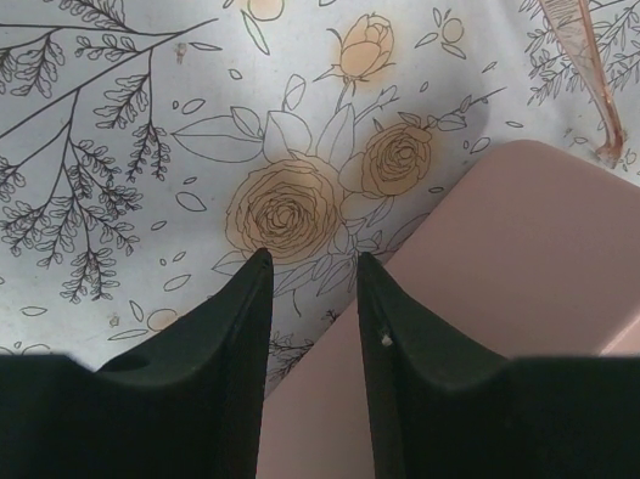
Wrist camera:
### fingertips—the pink case at column 551, row 259 distance?
0.063 metres.

